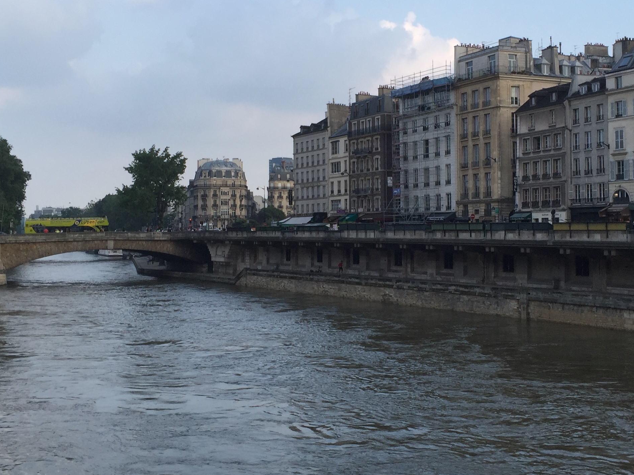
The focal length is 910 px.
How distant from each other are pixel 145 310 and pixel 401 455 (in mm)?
40380

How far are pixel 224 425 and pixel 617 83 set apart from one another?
54.6 meters

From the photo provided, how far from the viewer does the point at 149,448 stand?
2215 centimetres

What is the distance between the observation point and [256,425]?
2477 cm

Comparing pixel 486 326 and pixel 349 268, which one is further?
pixel 349 268

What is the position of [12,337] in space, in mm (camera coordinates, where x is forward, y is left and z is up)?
(44062, 14467, -4763)

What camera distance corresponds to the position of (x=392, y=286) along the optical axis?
59.0 meters

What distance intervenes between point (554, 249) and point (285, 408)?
85.9 ft

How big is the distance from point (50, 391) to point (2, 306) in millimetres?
33676

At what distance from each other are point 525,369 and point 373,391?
6.54 m

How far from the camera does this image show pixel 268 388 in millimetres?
30463

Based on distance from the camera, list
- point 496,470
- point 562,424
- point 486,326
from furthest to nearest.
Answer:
1. point 486,326
2. point 562,424
3. point 496,470

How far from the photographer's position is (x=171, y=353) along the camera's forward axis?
38957 mm

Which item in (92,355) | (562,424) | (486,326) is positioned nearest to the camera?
(562,424)

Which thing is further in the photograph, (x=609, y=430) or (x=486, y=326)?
(x=486, y=326)

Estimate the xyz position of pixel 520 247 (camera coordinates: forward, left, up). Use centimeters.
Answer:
(5015, -1127, -53)

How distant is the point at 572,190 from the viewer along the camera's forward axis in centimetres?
7466

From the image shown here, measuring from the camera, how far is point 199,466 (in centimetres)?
2061

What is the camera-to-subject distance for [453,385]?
29939 mm

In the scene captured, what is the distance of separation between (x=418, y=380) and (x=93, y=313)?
31.8 meters

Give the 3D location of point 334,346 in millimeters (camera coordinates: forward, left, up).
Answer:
(40520, -796, -4820)

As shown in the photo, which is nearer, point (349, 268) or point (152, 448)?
point (152, 448)

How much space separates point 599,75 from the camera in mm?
74669
